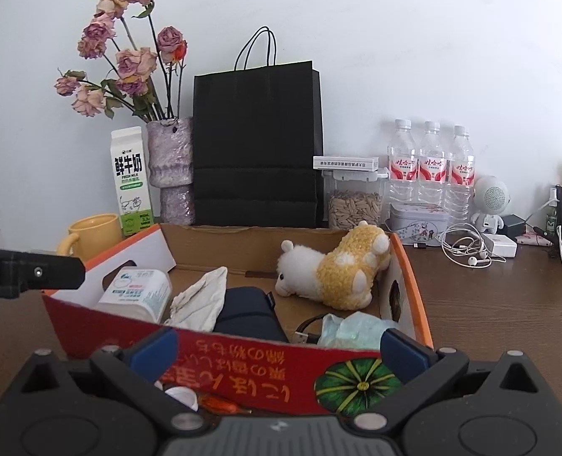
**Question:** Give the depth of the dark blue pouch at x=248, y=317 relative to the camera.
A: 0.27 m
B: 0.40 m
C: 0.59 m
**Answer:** A

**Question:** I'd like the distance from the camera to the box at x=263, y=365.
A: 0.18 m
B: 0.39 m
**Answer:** A

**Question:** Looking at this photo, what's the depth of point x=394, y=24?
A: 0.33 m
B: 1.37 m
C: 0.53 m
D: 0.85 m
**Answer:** C

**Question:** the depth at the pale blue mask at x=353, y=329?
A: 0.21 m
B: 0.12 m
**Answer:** A

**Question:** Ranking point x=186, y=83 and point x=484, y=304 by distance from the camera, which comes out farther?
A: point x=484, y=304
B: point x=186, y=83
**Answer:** B

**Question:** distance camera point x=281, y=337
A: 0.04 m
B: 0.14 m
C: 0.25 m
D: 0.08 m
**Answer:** C

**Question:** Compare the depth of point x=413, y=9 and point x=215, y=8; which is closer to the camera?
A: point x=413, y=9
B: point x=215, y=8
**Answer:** A

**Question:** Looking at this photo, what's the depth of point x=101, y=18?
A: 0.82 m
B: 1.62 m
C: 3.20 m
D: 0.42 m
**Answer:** D

